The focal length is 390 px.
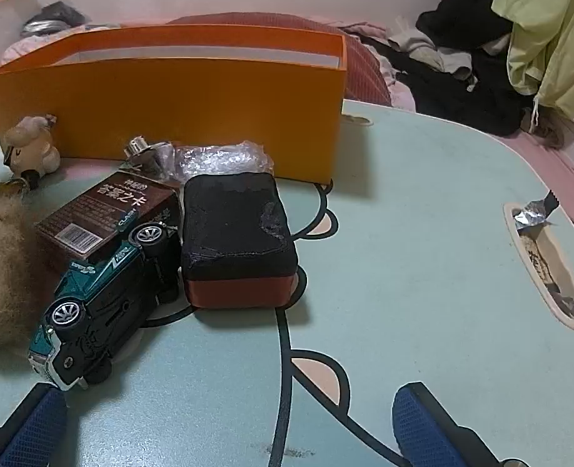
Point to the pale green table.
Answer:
[449,290]

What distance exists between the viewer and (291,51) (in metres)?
0.285

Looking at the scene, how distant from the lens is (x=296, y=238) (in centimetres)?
17.9

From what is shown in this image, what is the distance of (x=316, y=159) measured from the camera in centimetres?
20.9

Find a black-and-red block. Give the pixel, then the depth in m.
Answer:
(237,246), 0.129 m

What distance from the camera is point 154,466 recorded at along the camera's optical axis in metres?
0.091

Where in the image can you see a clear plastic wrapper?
[225,159]

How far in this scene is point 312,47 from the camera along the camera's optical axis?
0.281 m

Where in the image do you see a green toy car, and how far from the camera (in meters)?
(105, 308), 0.109 meters

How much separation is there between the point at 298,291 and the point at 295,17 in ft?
1.241

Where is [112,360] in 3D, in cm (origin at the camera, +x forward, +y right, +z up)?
(11.7, -5.9, -4.3)

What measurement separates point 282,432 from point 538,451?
0.097 m

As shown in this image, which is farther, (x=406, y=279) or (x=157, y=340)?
(x=406, y=279)

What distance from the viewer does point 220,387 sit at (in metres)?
0.116

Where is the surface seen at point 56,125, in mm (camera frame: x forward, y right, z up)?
(212, -146, 75)

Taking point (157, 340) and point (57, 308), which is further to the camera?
point (157, 340)

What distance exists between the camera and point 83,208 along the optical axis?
0.470 feet

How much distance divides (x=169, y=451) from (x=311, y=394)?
4.8cm

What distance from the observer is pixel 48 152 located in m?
0.196

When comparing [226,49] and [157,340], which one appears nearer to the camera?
[157,340]

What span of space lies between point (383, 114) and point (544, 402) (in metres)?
0.268

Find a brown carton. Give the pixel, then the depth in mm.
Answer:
[110, 220], 138 mm
